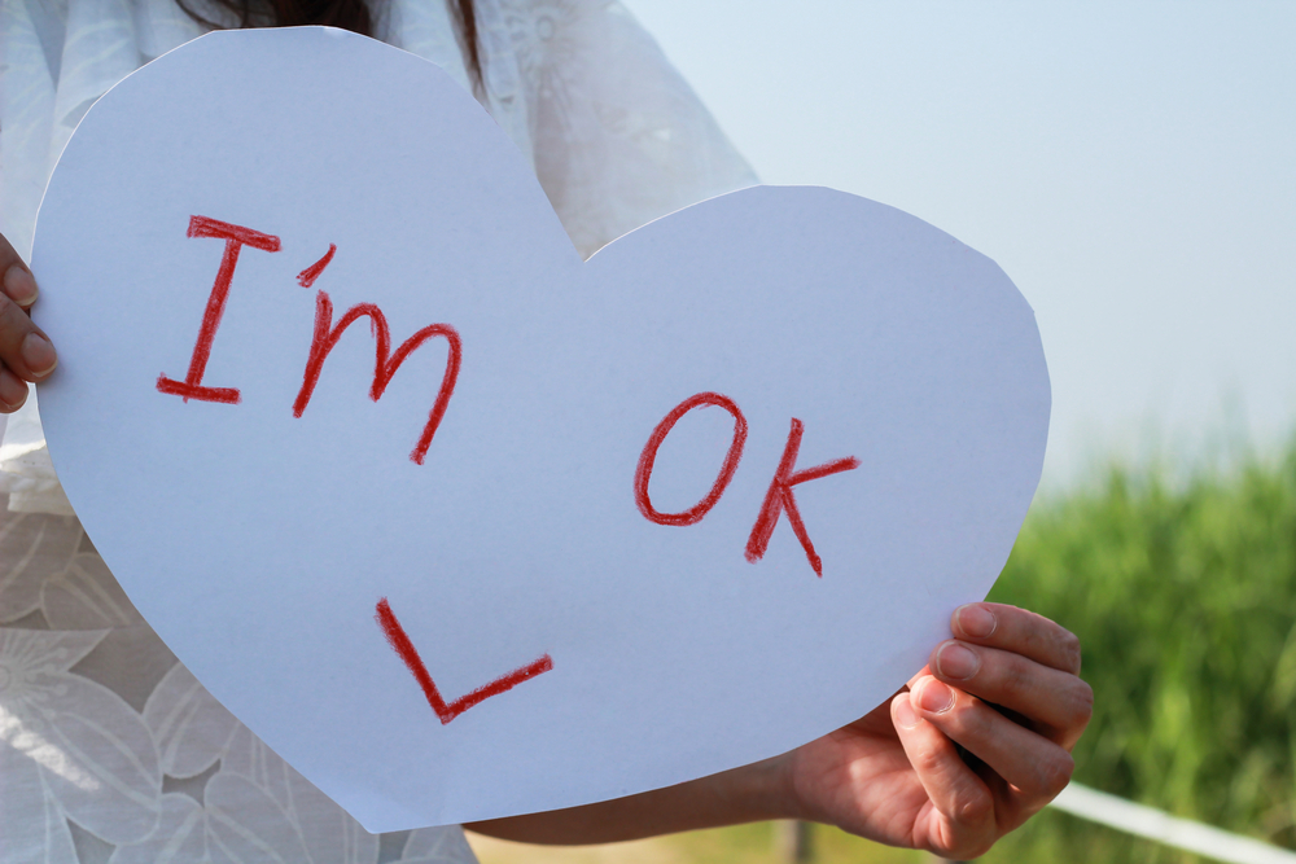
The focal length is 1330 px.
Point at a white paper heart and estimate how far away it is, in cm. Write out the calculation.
Location: (508, 433)
Endpoints: (42, 308), (998, 565)
Size in the image = sqrt((998 - 42)^2 + (565 - 308)^2) = 990 px
Real size ≈ 29.0 cm
Distance from the camera = focal length * real size / size in the image = 1330 * 29.0 / 990 = 39.0 cm
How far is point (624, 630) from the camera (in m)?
0.393
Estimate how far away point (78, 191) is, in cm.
37.5
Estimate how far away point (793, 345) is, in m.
0.392
